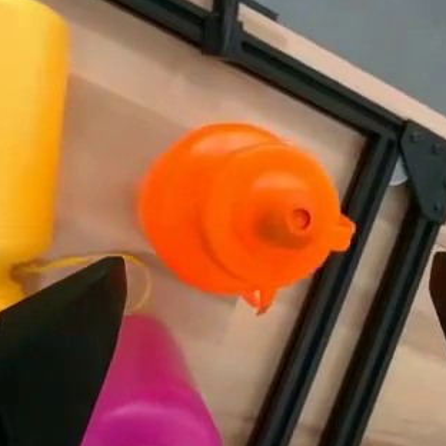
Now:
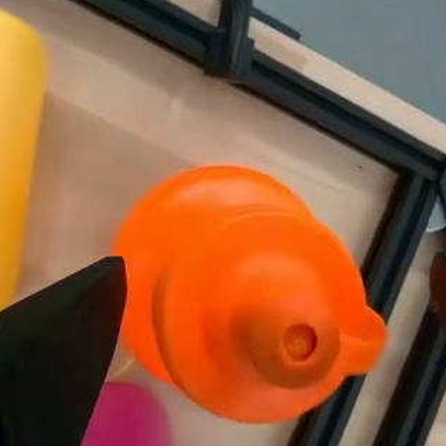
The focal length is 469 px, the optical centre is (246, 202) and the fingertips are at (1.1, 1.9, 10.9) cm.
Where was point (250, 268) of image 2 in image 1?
[260, 182]
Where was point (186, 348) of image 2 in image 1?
[220, 236]
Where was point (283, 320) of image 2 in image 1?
[288, 207]
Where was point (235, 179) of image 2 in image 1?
[238, 132]
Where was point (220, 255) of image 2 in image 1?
[235, 179]
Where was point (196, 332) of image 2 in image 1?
[226, 227]
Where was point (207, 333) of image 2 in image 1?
[234, 227]
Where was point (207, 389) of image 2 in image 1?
[238, 260]
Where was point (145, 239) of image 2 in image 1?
[171, 180]
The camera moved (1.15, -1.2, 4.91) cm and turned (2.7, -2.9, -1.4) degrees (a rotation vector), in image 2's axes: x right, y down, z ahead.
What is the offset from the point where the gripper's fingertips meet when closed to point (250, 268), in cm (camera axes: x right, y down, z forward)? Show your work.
Same point in image 1: (260, 182)
Lens distortion: small
Without the rotation = (260, 182) rotated by (-2.7, 2.9, 1.4) degrees = (284, 205)
Disparity in y = 205 - 268 = -63 px
Pixels from centre = 205 - 202 = 3 px
Depth = (focal length * move down - pixels from centre * move ahead) / disparity = (469 * (-1.2) - 3 * 4.91) / (-63) = (-562.8 - 14.73) / (-63) = -577.53 / (-63) = 9.2 cm
Right of the camera = (x - centre x) * depth / focal length = (250 - 246) * 9.2 / 469 = 0.1 cm
Down from the camera = (y - centre y) * depth / focal length = (268 - 202) * 9.2 / 469 = 1.3 cm
Offset = (right, down, depth) - fingertips = (0.1, 1.3, 9.2) - (1.1, 1.9, 10.9) = (-1.0, -0.6, -1.7) cm
If I closed now, would that point be between the fingertips? maybe
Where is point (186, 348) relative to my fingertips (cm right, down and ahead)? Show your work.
Same point in image 1: (220, 236)
Lens distortion: small
Without the rotation = (220, 236) rotated by (-2.7, 2.9, 1.4) degrees = (243, 258)
Disparity in y = 258 - 348 = -90 px
Pixels from centre = 258 - 202 = 56 px
Depth = (focal length * move down - pixels from centre * move ahead) / disparity = (469 * (-1.2) - 56 * 4.91) / (-90) = (-562.8 - 274.96) / (-90) = -837.76 / (-90) = 9.3 cm
Right of the camera = (x - centre x) * depth / focal length = (186 - 246) * 9.3 / 469 = -1.2 cm
Down from the camera = (y - centre y) * depth / focal length = (348 - 202) * 9.3 / 469 = 2.9 cm
Offset = (right, down, depth) - fingertips = (-1.2, 2.9, 9.3) - (1.1, 1.9, 10.9) = (-2.3, 1.0, -1.6) cm
If I closed now, would that point be between the fingertips? maybe
